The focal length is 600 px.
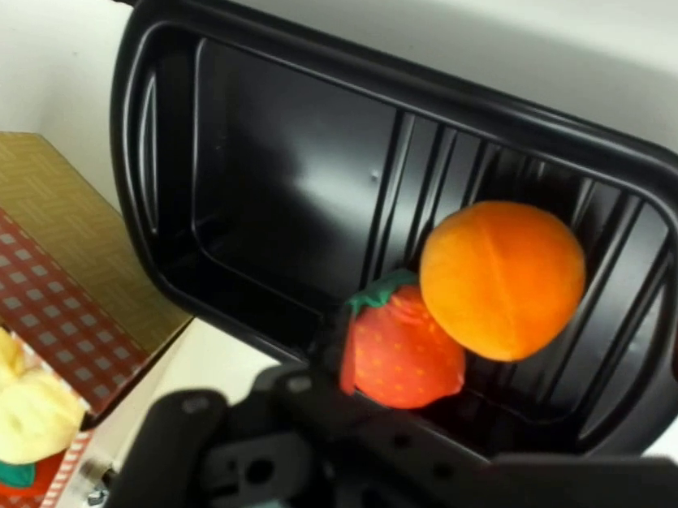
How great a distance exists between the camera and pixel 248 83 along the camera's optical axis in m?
0.260

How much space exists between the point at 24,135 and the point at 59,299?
0.125 meters

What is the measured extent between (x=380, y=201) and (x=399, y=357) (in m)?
0.068

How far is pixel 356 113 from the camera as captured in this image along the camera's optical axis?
0.778 feet

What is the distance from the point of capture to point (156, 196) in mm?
291

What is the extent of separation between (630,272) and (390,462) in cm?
15.5

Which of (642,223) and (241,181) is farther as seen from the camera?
(241,181)

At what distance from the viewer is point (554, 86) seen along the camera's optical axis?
191 millimetres

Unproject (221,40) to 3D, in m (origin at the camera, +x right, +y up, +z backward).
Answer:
(-0.042, 0.077, -0.218)

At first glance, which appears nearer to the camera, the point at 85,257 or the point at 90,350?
the point at 90,350

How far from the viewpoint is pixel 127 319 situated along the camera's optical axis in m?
0.291

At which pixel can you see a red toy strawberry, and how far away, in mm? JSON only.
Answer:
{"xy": [407, 347], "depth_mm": 217}

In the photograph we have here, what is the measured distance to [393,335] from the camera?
0.716ft

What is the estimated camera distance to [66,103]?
332mm

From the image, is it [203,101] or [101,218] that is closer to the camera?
[203,101]

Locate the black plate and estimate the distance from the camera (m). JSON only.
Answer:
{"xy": [281, 158], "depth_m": 0.269}

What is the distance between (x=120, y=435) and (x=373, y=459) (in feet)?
1.124

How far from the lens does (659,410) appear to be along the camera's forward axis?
0.194m

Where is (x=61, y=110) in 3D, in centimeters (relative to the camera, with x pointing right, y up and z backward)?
(-14.9, 7.8, -33.8)
